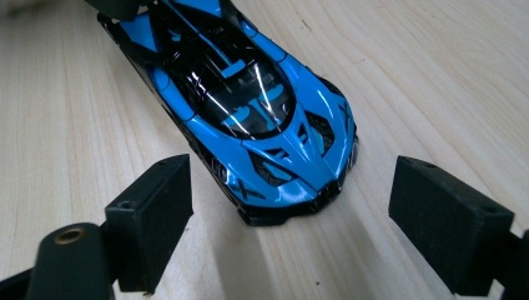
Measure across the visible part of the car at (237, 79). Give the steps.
True span ≈ 6.2 cm
Edges: (176, 124), (281, 48)
Apparent span = √((281 - 176)² + (124 - 48)²) = 130 px
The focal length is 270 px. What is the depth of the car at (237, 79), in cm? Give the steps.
Distance from the camera = focal length · true span / apparent span = 270 · 6.2 / 130 = 12.9 cm
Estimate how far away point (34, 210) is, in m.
0.131
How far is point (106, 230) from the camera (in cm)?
6.1
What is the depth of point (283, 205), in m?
0.109
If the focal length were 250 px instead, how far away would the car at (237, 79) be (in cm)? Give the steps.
Distance from the camera = focal length · true span / apparent span = 250 · 6.2 / 130 = 11.9 cm
